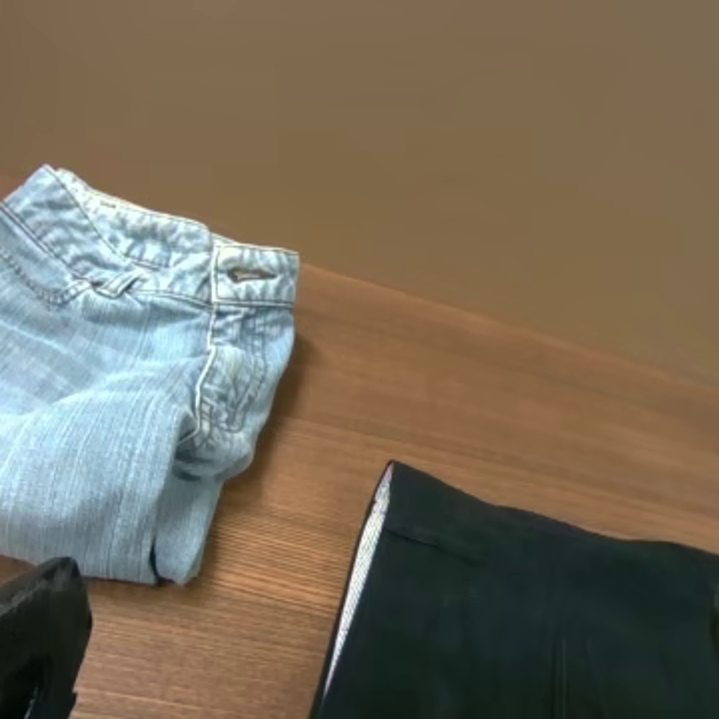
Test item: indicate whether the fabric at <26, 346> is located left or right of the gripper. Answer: That's left.
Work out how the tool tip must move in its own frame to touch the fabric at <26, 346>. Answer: The gripper should go 0.204 meters to the left, 0.073 meters down and 0.243 meters forward.
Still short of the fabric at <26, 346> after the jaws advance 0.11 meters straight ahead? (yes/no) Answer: Yes.
